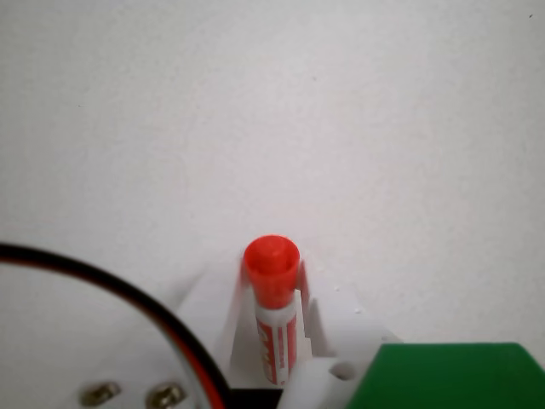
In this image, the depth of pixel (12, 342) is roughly 7.6 in.
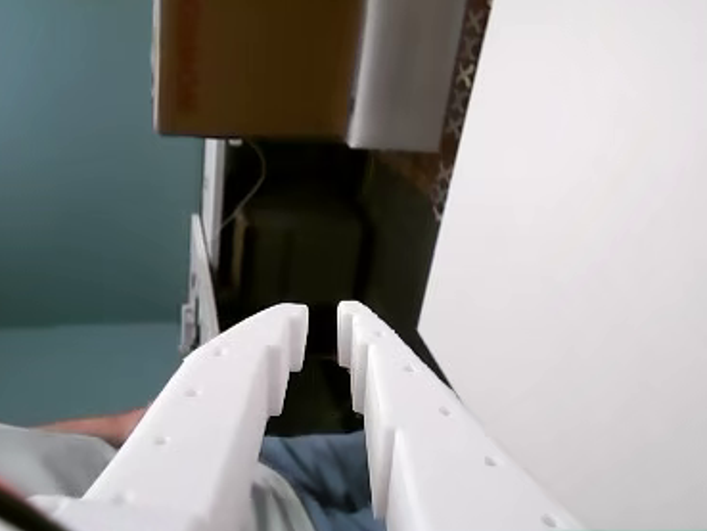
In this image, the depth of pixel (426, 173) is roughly 39.5 in.
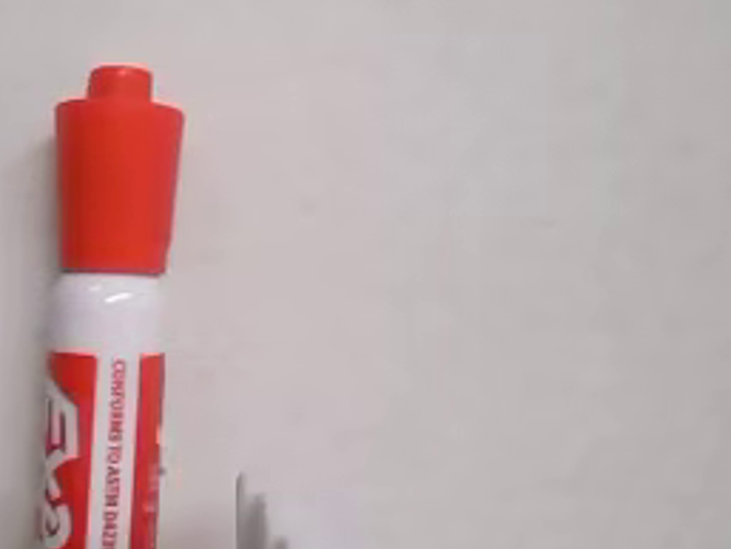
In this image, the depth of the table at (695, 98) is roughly 7.1 in.
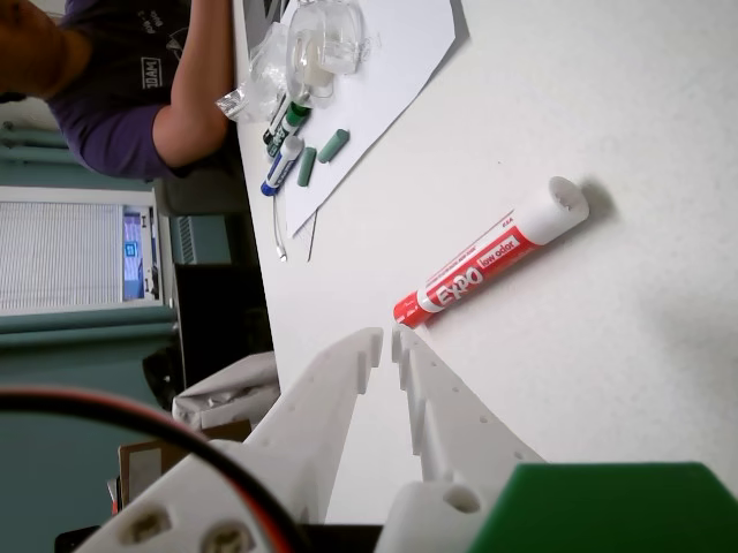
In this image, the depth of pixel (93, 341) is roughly 80.5 in.
